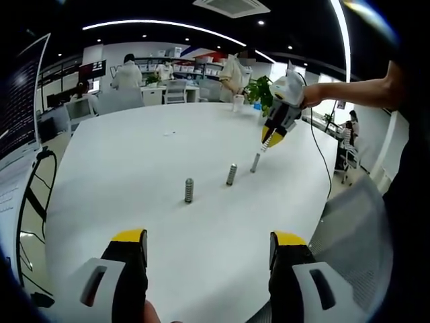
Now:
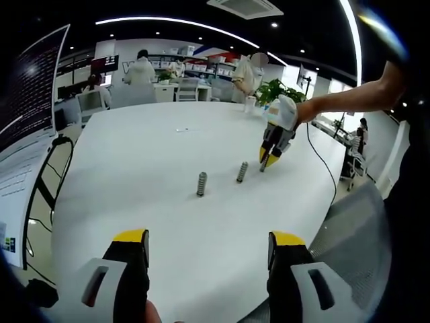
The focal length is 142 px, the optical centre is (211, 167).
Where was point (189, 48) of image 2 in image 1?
[176, 50]
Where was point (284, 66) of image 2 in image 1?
[272, 63]
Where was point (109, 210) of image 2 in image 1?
[98, 222]
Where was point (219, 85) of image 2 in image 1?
[207, 85]
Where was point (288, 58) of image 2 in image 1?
[276, 55]
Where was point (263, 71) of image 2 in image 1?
[250, 69]
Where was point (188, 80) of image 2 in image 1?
[176, 82]
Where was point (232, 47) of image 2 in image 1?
[219, 47]
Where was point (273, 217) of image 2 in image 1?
[266, 219]
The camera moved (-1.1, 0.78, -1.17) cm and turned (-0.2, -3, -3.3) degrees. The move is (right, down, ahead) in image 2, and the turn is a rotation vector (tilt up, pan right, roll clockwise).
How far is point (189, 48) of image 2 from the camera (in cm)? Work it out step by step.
In image 1: (176, 50)
Lens distortion: too large to triangulate
Estimated depth ≈ 412.6 cm
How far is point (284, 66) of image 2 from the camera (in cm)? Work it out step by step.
In image 1: (272, 63)
Lens distortion: too large to triangulate
Estimated depth ≈ 449.0 cm
